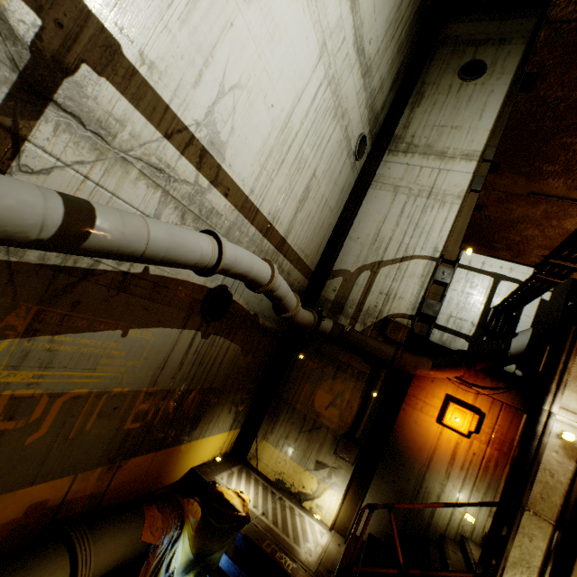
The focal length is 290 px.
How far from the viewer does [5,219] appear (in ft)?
6.41

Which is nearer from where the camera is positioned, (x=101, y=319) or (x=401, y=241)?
(x=101, y=319)

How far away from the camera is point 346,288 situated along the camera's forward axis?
9.23m

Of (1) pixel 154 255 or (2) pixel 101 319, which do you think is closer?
(1) pixel 154 255

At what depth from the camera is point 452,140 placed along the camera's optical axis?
368 inches

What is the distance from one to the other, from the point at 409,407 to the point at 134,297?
7.12 meters

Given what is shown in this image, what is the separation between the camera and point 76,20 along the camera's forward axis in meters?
2.80

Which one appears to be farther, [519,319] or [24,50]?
[519,319]

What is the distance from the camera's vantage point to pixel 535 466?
451 centimetres

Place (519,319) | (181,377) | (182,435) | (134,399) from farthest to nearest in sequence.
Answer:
1. (519,319)
2. (182,435)
3. (181,377)
4. (134,399)

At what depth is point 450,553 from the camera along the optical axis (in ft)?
19.6

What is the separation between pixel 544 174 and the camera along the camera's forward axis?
3.20 metres

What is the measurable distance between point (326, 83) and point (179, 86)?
4.15 m

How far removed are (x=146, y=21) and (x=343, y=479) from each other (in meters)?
9.81

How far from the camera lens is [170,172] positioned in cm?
416

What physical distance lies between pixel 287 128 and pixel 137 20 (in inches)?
128

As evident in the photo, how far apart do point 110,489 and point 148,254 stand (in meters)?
4.95

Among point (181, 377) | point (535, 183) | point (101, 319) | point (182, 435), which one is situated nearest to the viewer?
point (535, 183)

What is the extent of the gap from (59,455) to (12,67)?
478 centimetres

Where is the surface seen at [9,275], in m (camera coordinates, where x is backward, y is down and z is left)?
(-3.03, -0.14, 2.93)

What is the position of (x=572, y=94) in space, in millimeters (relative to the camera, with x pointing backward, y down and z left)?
(-2377, -1601, -2344)

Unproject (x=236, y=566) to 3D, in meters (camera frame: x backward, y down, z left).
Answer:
(-5.46, 5.27, 0.98)

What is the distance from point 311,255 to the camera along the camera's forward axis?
29.7ft
